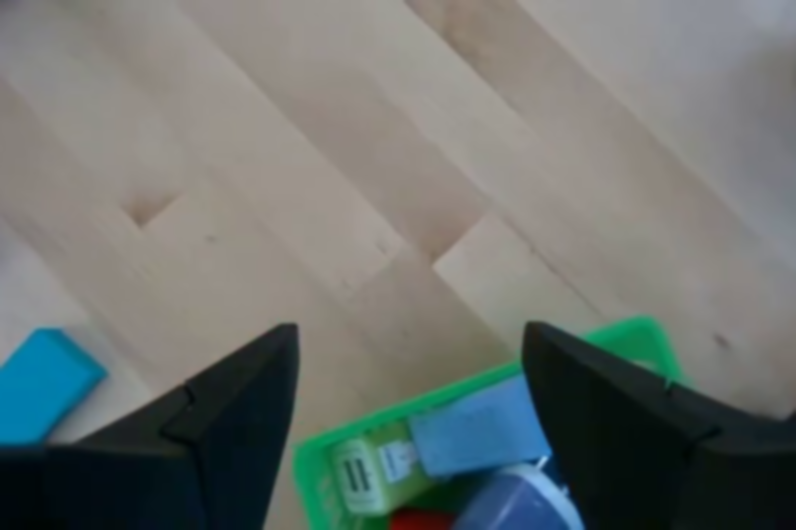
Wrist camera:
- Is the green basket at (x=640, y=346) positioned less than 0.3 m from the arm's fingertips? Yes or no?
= yes
